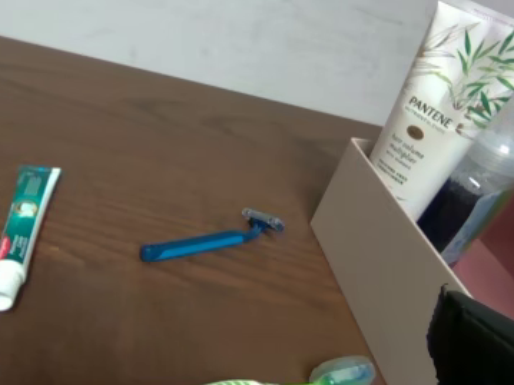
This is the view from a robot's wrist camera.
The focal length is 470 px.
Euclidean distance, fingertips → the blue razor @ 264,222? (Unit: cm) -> 30 cm
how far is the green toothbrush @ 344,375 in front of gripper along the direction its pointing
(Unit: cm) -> 12 cm
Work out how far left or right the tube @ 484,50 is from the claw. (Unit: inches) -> right 7 in
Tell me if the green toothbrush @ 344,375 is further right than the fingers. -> yep
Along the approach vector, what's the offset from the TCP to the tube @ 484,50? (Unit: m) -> 0.21 m
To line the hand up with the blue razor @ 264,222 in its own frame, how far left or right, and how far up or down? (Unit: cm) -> right 5 cm, down 15 cm
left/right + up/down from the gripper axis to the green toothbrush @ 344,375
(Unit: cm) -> right 9 cm, down 16 cm
